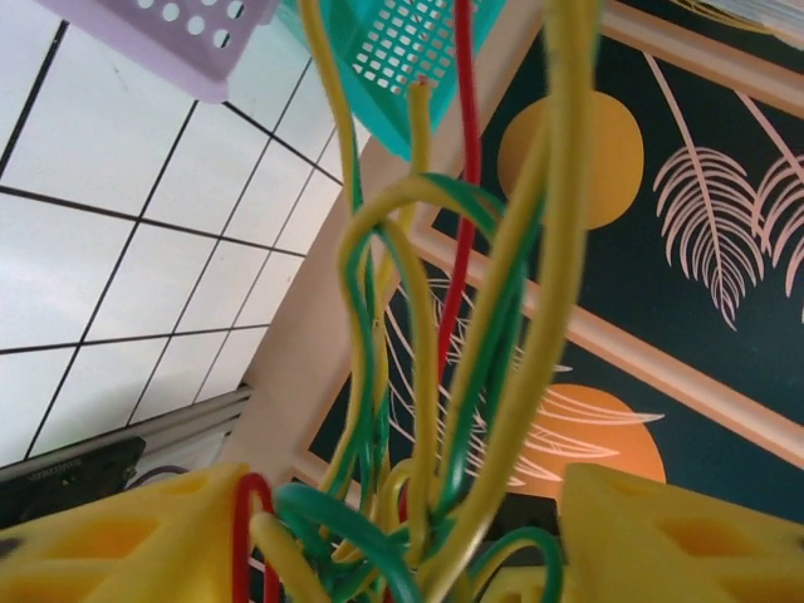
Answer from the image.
To bring the teal basket located at (390, 43) to the perforated plastic lilac basket located at (189, 40), is the motion to the right or to the left in the image? Return JSON.

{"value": "left"}

The teal basket located at (390, 43) stays put while the perforated plastic lilac basket located at (189, 40) is moved to it. Is that move closer to the camera or farther from the camera? Return JSON.

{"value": "farther"}

